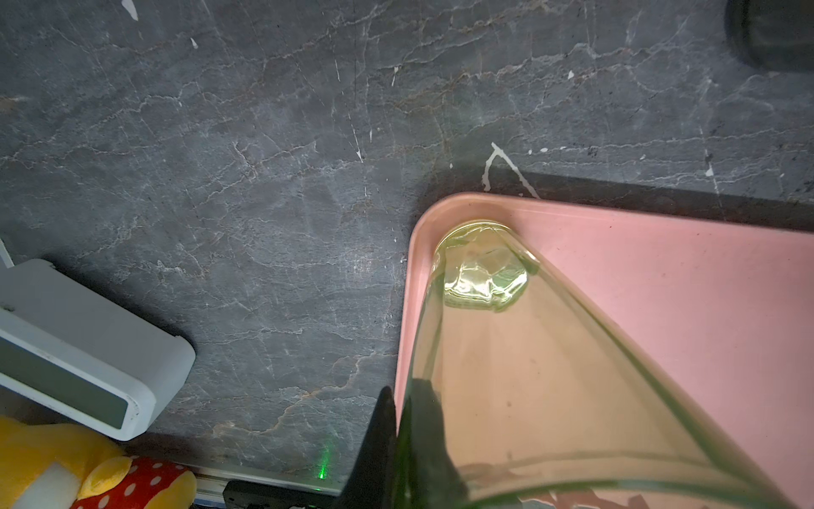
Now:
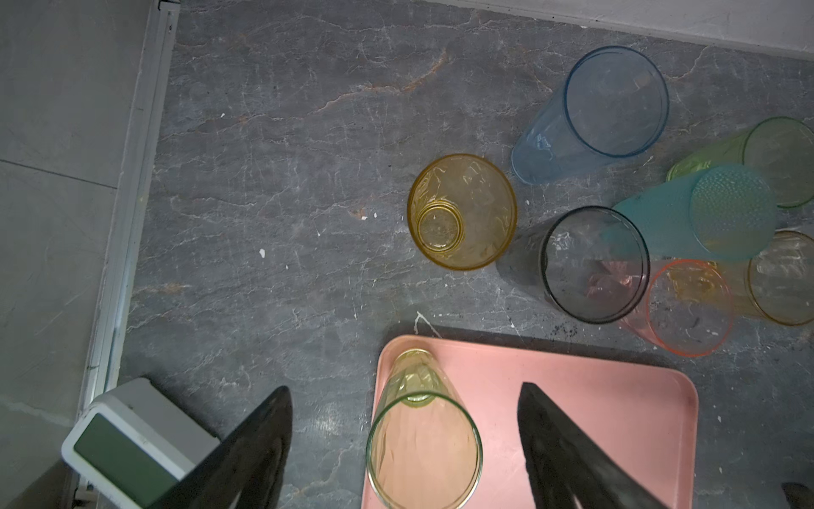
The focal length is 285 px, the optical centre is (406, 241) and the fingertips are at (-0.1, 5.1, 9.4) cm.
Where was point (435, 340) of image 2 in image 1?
[525, 204]
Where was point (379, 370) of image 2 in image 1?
[411, 256]
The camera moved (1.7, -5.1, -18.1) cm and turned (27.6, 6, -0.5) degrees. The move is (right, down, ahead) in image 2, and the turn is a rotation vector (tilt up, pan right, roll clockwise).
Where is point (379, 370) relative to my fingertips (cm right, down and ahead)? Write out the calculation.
Same point in image 1: (411, 256)
Lens distortion: small, but non-square pixels can throw off triangulation
Depth by eye ≈ 33.3 cm
Right of the camera ≈ -3.2 cm
Down from the camera ≈ 14.2 cm
From the fingertips = (right, down, depth) - fingertips = (-3.2, 14.2, 33.3) - (-0.1, 5.1, 9.4) = (-3.1, 9.1, 23.9) cm
Between the fingers? no
